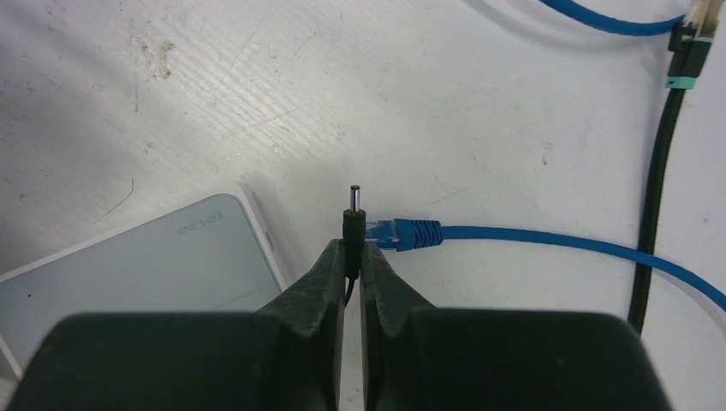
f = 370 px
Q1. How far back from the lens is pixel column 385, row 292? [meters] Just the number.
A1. 0.091

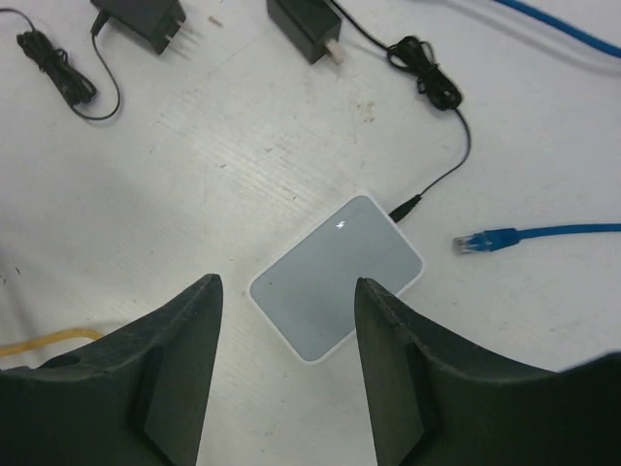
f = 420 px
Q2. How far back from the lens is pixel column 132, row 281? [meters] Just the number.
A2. 0.288

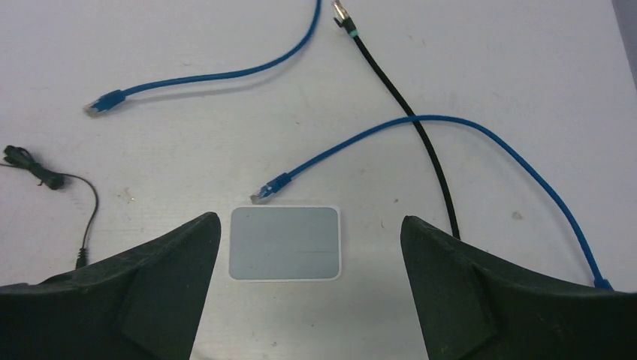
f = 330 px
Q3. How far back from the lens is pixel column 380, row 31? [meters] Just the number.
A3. 0.384

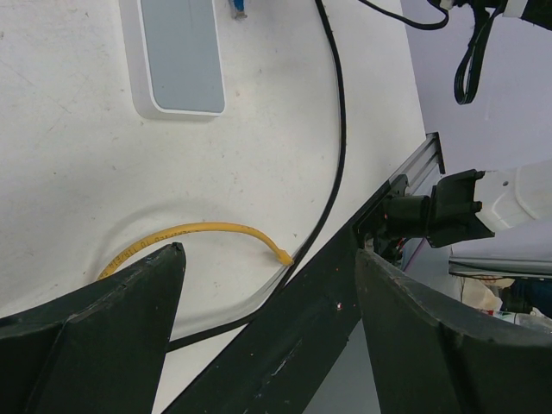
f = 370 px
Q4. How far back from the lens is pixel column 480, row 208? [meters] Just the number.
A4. 0.442

